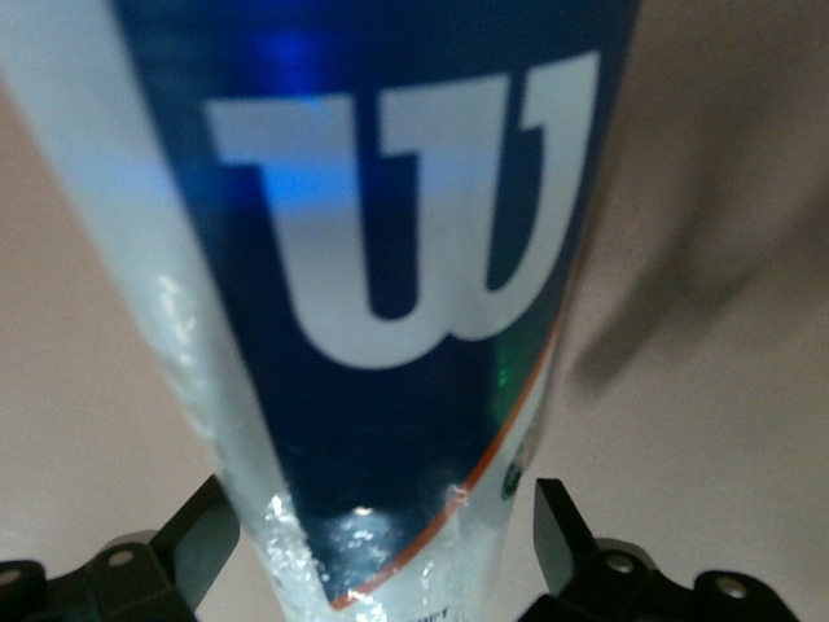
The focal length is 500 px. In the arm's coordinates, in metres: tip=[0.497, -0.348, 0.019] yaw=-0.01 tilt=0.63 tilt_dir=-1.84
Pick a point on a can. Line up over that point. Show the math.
Can: pixel (390, 259)
Going straight down, the gripper lands at: (404, 434)
Offset right in the image: about 0.002 m
Offset up in the image: about 0.087 m
Image right, in the arm's axes = (cos(yaw), sin(yaw)) = (cos(-0.01), sin(-0.01)) = (1.000, -0.010)
Image up, in the arm's axes = (-sin(yaw), cos(yaw)) = (0.010, 1.000)
Move = offset right * image right + offset up * image up = 0.002 * (1.000, -0.010) + 0.087 * (0.010, 1.000) = (0.003, 0.087) m
Goal = tip + move = (0.497, -0.348) + (0.003, 0.087) = (0.500, -0.261) m
Length of the move = sqrt(0.003^2 + 0.087^2) = 0.087 m
Lined up before moving (within 0.02 m)? 0.087 >= 0.02, so no
